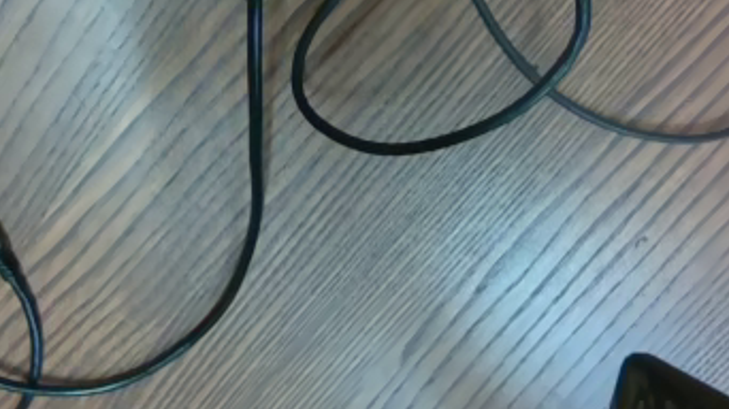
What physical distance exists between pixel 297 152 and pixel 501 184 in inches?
3.60

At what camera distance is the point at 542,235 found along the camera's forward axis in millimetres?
326

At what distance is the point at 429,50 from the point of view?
286mm

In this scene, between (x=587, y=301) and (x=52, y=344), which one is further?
(x=587, y=301)

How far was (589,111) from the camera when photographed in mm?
307

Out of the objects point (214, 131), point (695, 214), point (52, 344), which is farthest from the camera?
point (695, 214)

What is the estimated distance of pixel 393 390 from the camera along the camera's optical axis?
0.343 m

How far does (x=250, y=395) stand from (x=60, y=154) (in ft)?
0.468

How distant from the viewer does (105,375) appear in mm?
314

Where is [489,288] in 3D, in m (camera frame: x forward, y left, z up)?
(0.331, -0.056, -0.038)

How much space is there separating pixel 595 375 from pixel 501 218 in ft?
0.323

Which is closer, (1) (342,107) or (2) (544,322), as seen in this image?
(1) (342,107)

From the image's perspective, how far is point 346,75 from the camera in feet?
0.932

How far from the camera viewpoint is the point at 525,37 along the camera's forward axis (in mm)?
292

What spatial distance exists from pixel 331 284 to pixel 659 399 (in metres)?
0.231

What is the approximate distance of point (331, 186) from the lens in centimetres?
30.0

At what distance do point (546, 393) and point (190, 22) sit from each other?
0.797ft

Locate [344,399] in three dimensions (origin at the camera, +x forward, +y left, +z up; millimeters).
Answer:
(340, 11, -92)

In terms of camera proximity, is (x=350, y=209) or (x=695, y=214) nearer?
(x=350, y=209)

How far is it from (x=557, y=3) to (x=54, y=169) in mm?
220

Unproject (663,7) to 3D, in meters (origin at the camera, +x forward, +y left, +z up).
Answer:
(0.297, -0.124, 0.083)

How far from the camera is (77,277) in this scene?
0.295 metres

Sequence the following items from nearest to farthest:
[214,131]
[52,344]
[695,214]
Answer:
[214,131], [52,344], [695,214]
